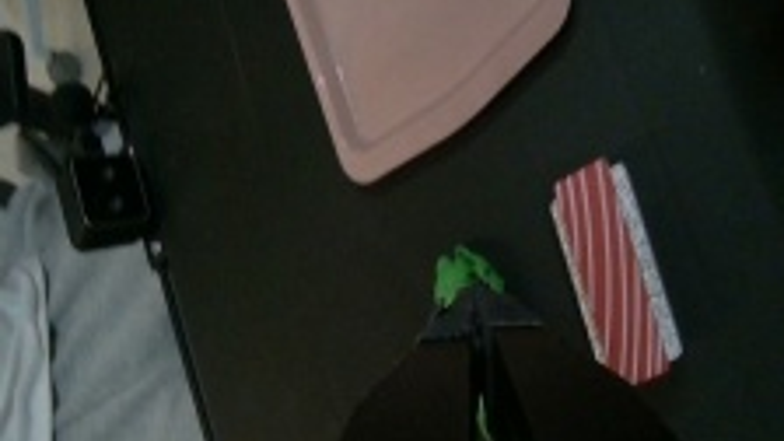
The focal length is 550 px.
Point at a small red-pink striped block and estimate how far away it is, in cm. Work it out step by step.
Position in the image: (621, 267)
Endpoints: (575, 285), (656, 260)
Size in the image = sqrt((656 - 575)^2 + (285 - 260)^2) = 85 px
True size: about 3.6 cm
Distance from the camera = focal length * true size / size in the image = 550 * 3.6 / 85 = 23.3 cm
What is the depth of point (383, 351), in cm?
32.0
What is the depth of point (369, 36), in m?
0.324
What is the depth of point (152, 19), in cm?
40.4
